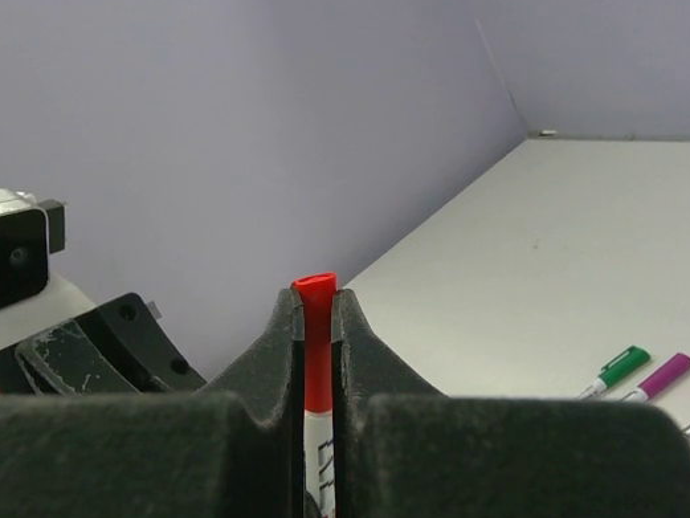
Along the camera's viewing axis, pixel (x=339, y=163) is 78 centimetres out.
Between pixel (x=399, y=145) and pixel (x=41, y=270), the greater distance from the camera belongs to pixel (x=399, y=145).
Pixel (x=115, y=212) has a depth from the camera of 67 centimetres.
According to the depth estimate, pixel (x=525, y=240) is 63 centimetres from the camera.
